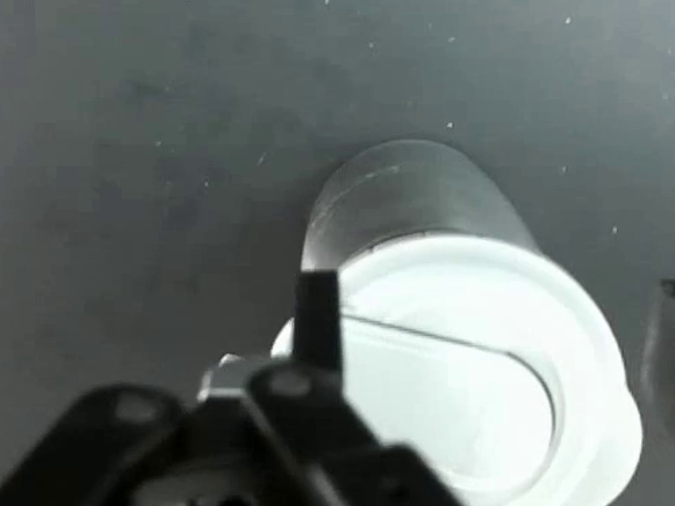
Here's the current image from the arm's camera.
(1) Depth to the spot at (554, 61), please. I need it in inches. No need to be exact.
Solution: The depth of the spot at (554, 61) is 18 in.
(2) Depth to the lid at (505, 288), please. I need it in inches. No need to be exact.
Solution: The depth of the lid at (505, 288) is 10 in.
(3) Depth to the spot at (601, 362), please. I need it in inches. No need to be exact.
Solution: The depth of the spot at (601, 362) is 10 in.
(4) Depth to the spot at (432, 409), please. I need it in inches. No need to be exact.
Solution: The depth of the spot at (432, 409) is 10 in.
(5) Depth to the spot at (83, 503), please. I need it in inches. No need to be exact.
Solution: The depth of the spot at (83, 503) is 4 in.
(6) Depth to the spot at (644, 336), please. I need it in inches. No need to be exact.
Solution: The depth of the spot at (644, 336) is 19 in.
